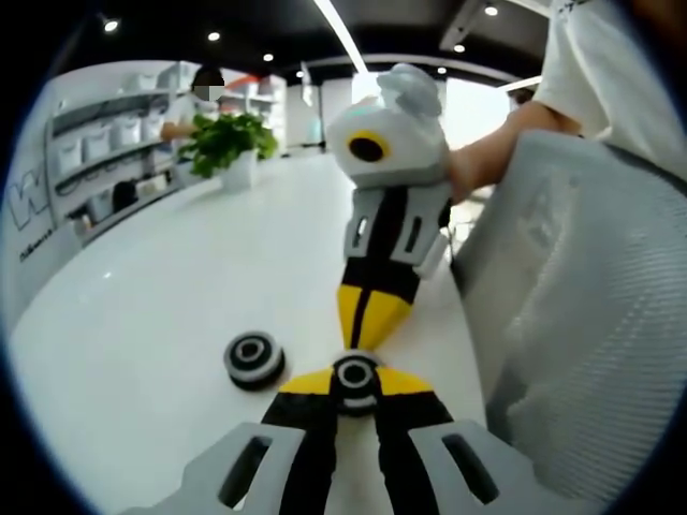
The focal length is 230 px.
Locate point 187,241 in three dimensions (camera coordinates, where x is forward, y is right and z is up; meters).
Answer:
(0.341, -0.299, 0.039)

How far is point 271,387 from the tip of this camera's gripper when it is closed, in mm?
63

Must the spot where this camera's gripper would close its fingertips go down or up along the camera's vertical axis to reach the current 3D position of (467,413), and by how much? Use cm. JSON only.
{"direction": "down", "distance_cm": 3.5}

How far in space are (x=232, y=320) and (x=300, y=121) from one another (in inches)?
205.37

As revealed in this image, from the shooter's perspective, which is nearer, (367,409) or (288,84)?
(367,409)

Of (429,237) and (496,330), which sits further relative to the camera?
(496,330)

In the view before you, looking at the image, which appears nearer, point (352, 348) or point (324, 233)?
point (352, 348)

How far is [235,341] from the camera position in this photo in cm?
13.9

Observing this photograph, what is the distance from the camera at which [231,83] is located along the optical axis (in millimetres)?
2411

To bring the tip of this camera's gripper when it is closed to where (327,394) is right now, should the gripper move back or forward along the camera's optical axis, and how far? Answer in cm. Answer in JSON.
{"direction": "back", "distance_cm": 3.0}

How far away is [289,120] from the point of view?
422.3 centimetres

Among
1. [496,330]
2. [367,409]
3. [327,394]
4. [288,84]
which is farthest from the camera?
[288,84]

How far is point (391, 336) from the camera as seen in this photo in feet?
0.55

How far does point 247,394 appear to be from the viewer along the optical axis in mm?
123

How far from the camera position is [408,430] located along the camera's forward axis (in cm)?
5.9

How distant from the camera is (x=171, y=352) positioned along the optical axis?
0.470 ft

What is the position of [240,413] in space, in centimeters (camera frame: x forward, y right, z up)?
(11.0, -7.0, -9.6)

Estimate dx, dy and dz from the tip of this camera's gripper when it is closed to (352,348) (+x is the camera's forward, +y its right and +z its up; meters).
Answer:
(0.029, -0.002, 0.002)

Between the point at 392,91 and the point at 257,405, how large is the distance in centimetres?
21.6

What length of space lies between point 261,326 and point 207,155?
2.250 ft

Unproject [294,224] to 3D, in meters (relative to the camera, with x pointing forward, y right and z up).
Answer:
(0.370, -0.093, 0.064)

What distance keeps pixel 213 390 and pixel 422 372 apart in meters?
0.15

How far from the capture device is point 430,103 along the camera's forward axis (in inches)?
4.36

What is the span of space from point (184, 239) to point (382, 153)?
40.4 cm

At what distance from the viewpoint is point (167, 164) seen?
1.90 m

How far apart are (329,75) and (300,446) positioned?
572.3cm

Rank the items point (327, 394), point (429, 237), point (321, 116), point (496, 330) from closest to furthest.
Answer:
point (327, 394) < point (429, 237) < point (496, 330) < point (321, 116)
